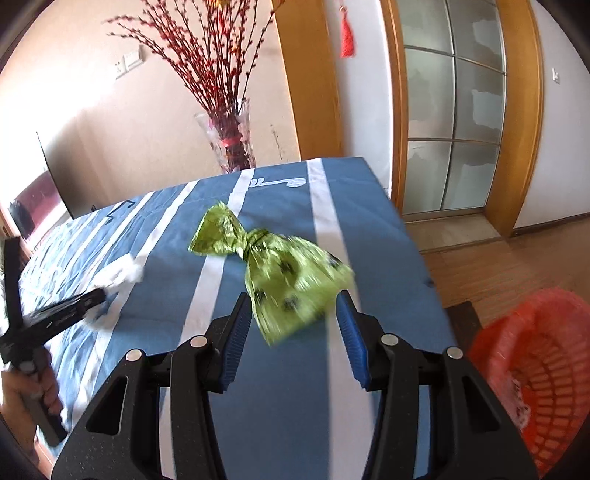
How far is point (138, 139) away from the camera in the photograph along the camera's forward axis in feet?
2.356

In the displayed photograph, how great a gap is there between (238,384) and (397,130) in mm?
864

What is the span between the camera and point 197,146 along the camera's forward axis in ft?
2.519

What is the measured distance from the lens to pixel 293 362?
151 mm

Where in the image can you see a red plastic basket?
(546, 369)

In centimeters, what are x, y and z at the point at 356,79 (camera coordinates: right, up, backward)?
(21.0, 53.8, -60.7)

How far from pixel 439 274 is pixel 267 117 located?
110.5 centimetres

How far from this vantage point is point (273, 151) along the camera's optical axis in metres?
0.795

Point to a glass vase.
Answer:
(231, 148)

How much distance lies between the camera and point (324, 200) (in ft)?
1.012

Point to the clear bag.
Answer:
(122, 275)

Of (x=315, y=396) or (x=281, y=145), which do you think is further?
(x=281, y=145)

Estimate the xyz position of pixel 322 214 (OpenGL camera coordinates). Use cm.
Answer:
(3.6, 3.2, -28.4)

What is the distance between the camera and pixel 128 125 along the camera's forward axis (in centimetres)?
66.9

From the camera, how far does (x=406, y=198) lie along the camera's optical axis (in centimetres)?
125.5

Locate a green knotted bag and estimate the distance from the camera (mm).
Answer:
(284, 273), 204 mm

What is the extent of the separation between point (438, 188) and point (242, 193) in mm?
1313

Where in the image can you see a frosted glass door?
[454,111]

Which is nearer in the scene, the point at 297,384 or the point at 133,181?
the point at 297,384

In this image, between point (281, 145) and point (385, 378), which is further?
point (281, 145)

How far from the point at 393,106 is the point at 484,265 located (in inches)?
40.84

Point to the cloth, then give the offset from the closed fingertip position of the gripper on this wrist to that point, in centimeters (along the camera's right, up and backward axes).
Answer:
[369,236], offset (8.1, 4.0, -11.1)

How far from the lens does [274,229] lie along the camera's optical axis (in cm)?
27.4
